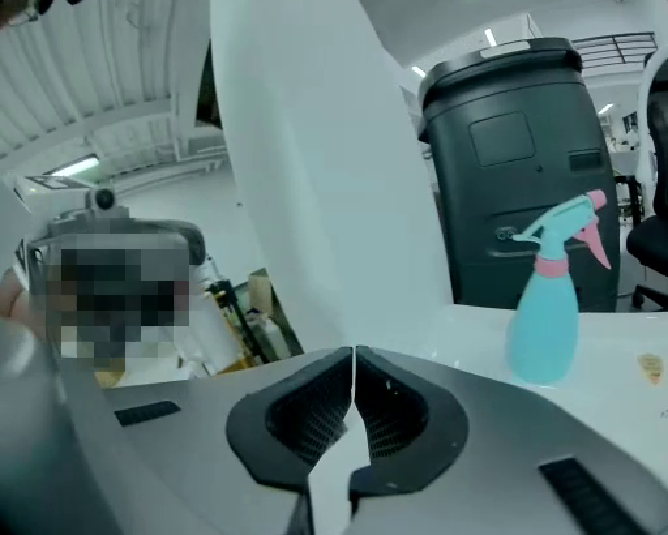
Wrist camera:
The direct distance between the surface at (285, 389) and the surface at (428, 262) works out to 0.273 m.
The Euclidean distance from the surface at (252, 303) to the surface at (527, 277) measures 1.721 m.
The photo places the surface at (441, 197) at a depth of 0.512 m.
From the viewpoint of this photo, the surface at (285, 389) is 0.070 m away.
Looking at the surface at (518, 300) and the surface at (324, 196), the one further back is the surface at (518, 300).
The surface at (252, 303) lies at roughly 1.592 m from the camera.
The 3D distance between the surface at (441, 197) and the surface at (324, 196) comes to 0.495 m.
The camera sees the surface at (428, 262) at a depth of 0.282 m.
